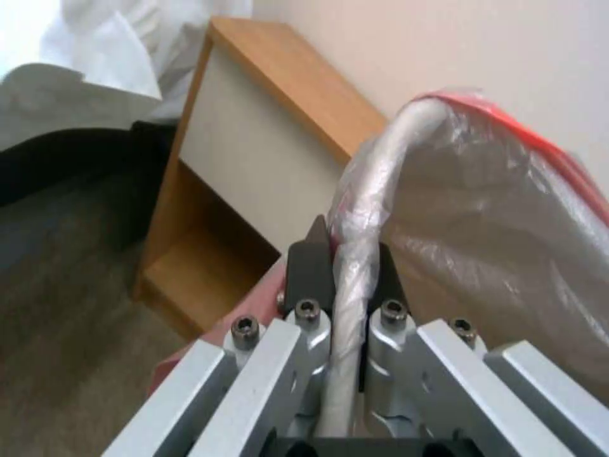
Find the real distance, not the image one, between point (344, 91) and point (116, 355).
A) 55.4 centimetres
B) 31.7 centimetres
A)
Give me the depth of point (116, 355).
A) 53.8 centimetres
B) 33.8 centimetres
A)
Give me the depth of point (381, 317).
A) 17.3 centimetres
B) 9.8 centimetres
B)
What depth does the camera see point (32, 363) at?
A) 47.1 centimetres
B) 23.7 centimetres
A)
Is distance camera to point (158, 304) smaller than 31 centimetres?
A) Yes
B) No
B)
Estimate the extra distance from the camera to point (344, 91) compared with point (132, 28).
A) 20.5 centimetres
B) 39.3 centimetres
B)
